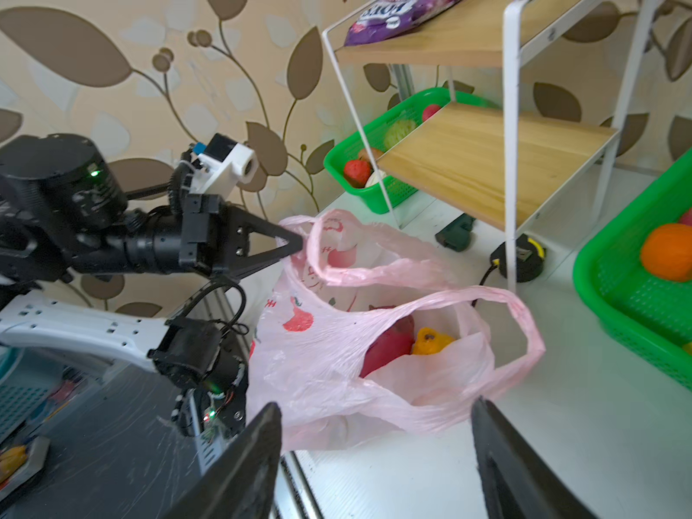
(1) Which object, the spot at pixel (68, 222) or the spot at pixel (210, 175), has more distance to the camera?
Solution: spot at pixel (210, 175)
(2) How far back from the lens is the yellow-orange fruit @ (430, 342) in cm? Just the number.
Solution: 36.3
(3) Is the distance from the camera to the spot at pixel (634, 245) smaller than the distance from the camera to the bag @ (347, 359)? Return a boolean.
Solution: False
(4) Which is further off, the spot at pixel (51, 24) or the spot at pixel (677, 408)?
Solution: spot at pixel (51, 24)
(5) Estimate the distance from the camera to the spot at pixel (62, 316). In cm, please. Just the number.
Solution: 45.7
